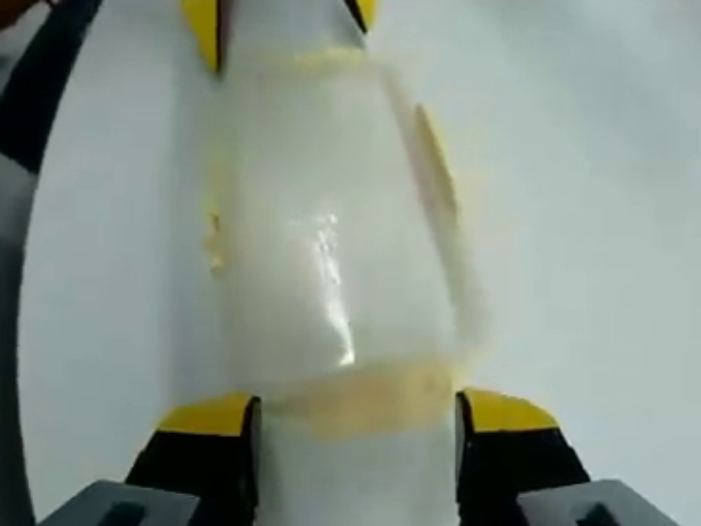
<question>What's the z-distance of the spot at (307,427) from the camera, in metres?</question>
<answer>It's roughly 0.15 m from the lens.</answer>
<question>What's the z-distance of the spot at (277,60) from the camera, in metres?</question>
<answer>It's roughly 0.22 m from the lens.</answer>
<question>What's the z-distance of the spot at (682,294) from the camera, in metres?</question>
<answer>It's roughly 0.18 m from the lens.</answer>
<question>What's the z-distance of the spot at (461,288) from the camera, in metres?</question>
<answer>It's roughly 0.18 m from the lens.</answer>
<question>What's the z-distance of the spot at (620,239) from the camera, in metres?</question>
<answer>It's roughly 0.19 m from the lens.</answer>
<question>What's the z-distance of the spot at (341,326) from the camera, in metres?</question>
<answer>It's roughly 0.17 m from the lens.</answer>
